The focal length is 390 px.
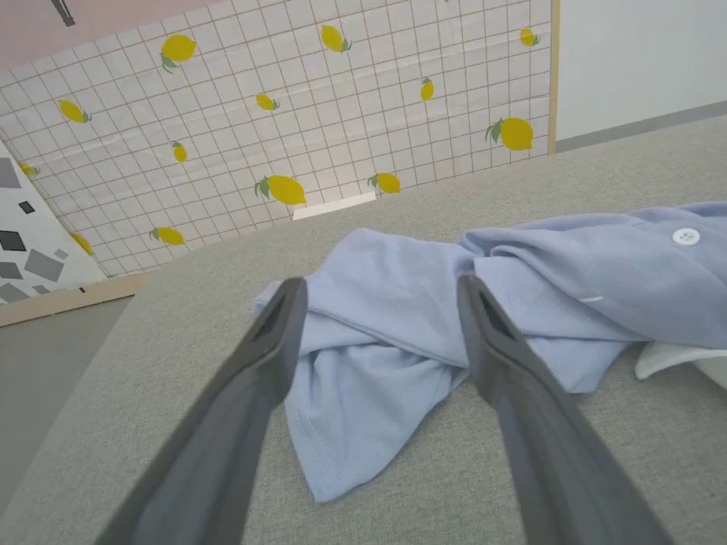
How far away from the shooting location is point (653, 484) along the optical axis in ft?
0.57

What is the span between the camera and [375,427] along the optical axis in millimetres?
213

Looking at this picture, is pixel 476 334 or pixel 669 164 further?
pixel 669 164

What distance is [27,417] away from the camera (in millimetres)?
846

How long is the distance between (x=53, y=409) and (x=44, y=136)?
0.61m

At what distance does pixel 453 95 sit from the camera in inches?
33.96

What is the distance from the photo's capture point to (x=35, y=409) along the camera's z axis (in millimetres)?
863

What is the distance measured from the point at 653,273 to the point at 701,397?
0.07 meters

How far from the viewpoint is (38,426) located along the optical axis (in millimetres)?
821

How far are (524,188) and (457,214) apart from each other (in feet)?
0.27

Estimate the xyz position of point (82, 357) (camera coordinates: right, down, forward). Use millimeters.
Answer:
(-706, 215, 959)

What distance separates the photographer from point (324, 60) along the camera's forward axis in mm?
798

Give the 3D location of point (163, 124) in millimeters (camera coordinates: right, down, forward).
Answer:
(-449, -334, 845)

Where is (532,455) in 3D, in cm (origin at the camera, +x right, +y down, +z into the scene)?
(2.9, 3.1, 6.5)

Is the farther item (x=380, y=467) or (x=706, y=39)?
(x=706, y=39)

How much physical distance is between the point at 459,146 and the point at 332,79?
1.127 feet

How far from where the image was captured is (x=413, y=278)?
235mm

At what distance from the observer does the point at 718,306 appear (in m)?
0.17

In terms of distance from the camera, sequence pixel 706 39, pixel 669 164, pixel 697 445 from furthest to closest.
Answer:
1. pixel 706 39
2. pixel 669 164
3. pixel 697 445

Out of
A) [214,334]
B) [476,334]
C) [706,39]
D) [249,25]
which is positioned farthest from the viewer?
[706,39]

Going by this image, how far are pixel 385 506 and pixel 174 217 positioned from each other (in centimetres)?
97.0

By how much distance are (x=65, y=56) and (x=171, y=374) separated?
2.686 ft

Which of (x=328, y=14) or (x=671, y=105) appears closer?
(x=328, y=14)
